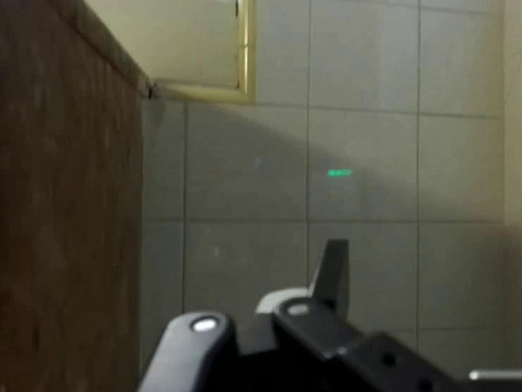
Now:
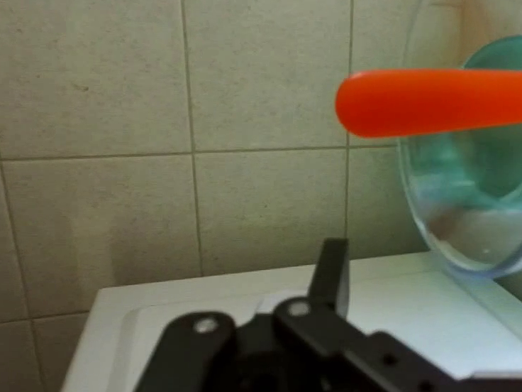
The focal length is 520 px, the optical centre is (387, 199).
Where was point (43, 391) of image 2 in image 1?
out of view
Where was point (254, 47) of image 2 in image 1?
hidden
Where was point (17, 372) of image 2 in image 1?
out of view
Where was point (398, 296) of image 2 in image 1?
out of view
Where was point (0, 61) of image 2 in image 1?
out of view
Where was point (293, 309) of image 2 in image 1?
on the gripper
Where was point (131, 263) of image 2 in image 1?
out of view
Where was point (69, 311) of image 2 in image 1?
out of view
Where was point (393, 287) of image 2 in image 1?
out of view
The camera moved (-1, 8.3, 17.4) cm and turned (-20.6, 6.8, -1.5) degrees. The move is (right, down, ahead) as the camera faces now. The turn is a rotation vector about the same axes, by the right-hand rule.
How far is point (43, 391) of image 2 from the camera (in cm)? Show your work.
Same point in image 1: out of view, so can't triangulate
Depth ≈ 36.8 cm
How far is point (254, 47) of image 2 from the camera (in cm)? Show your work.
Same point in image 1: hidden, so can't triangulate
Depth ≈ 34.4 cm
